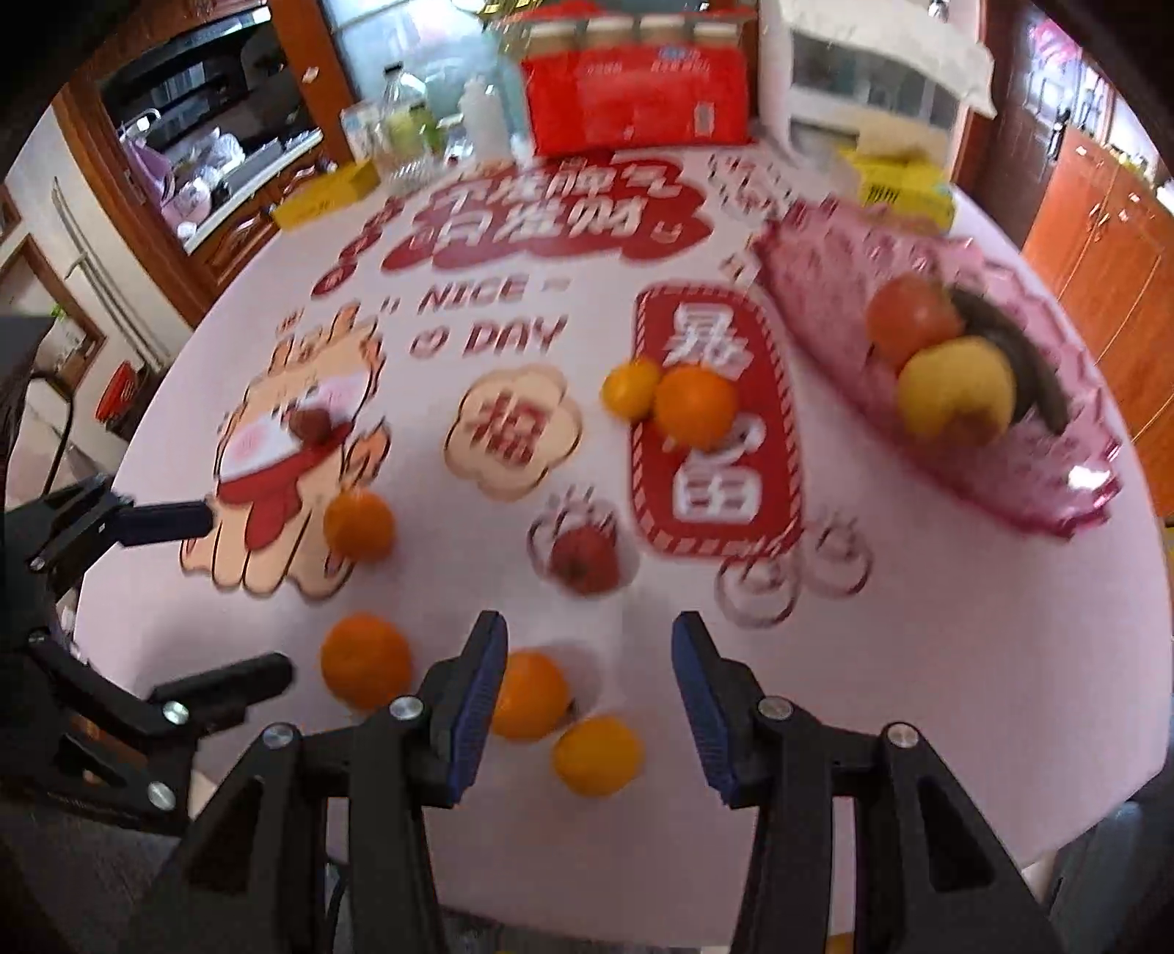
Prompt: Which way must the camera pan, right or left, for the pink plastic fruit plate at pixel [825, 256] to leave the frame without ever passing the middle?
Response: left

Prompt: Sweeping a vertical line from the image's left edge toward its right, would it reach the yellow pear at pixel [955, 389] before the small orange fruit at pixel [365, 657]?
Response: no

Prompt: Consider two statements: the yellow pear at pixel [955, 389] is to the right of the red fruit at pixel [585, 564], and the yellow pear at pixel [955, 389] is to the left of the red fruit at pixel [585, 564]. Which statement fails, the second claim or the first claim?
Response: the second claim

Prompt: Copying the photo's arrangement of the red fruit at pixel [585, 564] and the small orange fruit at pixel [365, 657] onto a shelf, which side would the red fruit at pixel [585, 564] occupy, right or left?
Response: right

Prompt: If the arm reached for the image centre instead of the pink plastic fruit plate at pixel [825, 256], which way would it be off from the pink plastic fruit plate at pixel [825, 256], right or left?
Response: left

